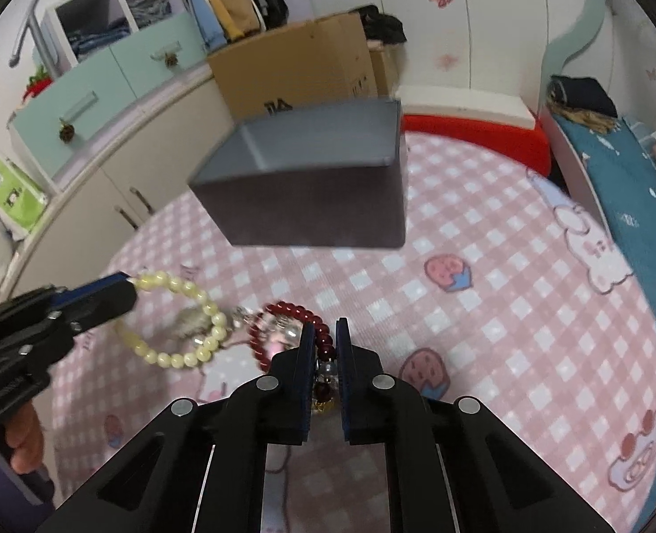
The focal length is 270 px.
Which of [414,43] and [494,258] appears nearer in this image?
[494,258]

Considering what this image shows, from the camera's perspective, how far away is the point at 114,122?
56.0 cm

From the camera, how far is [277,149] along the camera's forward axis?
239mm

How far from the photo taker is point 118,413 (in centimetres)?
14.8

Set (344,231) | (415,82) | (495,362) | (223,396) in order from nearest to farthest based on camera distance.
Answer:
(495,362)
(223,396)
(344,231)
(415,82)

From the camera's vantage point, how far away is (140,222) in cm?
65.8

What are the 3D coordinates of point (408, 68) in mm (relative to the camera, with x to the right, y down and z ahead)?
(414, -1000, 1077)

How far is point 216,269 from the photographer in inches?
8.26

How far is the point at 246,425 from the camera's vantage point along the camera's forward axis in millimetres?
60

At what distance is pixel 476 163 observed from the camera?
8.33 inches

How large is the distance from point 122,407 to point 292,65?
0.830 m

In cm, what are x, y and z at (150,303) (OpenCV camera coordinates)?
(-15.9, 3.4, 20.8)

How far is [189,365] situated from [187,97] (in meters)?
0.883

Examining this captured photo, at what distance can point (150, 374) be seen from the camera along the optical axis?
0.541ft

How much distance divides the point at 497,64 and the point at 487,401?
57.93 inches

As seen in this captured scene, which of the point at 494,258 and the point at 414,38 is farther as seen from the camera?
the point at 414,38

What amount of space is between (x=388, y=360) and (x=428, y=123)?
1.120 meters

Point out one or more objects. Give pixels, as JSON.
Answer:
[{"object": "dark red bead bracelet", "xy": [320, 327]}]
